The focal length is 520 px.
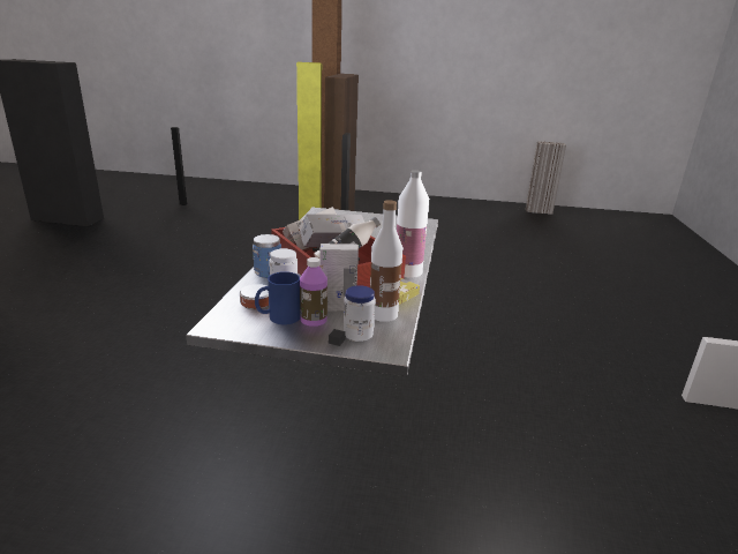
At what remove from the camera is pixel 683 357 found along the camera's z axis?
2453 mm

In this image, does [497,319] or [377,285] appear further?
[497,319]

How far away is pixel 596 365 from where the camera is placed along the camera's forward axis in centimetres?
236.0

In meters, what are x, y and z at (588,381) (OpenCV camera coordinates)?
(0.950, 0.451, 2.243)

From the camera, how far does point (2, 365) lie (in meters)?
2.170

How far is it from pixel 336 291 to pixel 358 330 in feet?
0.536

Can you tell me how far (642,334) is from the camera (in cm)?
263.7

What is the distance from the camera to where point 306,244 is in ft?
5.091

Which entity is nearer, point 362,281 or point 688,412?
point 362,281

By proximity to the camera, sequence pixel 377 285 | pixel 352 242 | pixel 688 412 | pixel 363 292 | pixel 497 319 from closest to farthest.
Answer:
pixel 363 292, pixel 377 285, pixel 352 242, pixel 688 412, pixel 497 319

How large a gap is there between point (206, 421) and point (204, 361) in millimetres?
400

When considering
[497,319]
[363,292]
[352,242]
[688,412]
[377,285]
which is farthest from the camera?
[497,319]

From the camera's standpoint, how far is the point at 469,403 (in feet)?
6.798

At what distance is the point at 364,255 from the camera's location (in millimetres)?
1695

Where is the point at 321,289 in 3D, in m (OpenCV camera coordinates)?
(-0.115, 0.029, 1.241)

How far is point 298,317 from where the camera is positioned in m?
1.293

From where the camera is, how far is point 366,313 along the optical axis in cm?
118.4

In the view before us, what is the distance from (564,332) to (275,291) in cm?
184.6

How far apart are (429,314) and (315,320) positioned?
1531mm

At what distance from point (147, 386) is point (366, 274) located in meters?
1.171

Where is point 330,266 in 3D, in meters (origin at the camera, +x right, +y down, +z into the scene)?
(-0.096, -0.027, 1.294)

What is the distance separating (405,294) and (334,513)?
28.10 inches

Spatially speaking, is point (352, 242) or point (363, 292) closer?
point (363, 292)
